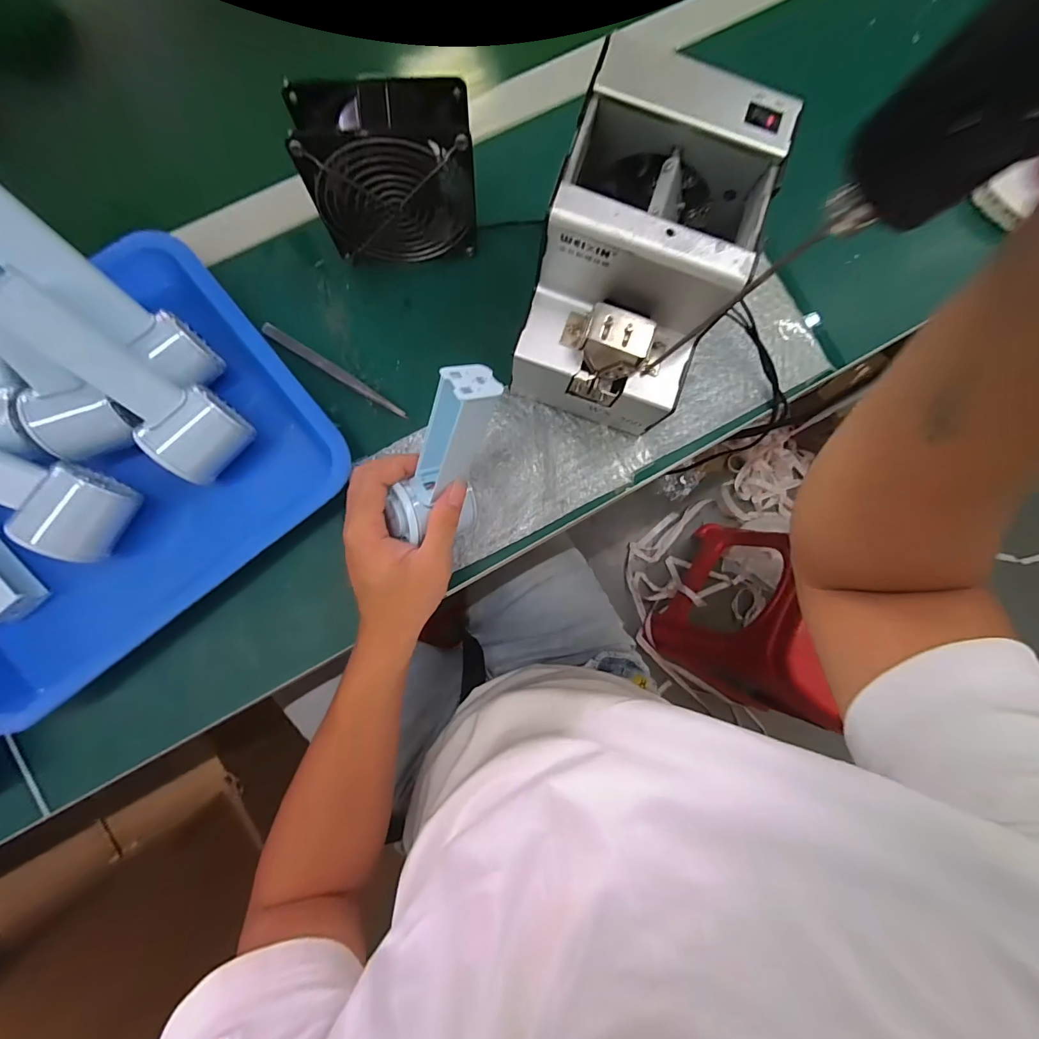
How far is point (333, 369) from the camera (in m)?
0.369
